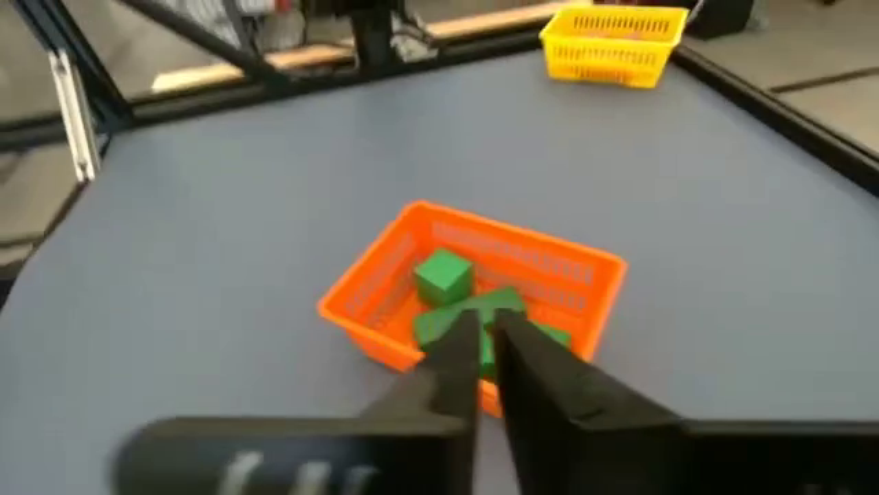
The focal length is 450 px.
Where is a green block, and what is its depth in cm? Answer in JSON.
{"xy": [444, 274], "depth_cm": 29.0}
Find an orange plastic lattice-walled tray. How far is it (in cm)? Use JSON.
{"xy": [566, 275], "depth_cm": 27.9}
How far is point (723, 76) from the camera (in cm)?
48.2
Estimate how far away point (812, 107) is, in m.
1.957
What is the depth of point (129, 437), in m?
0.261
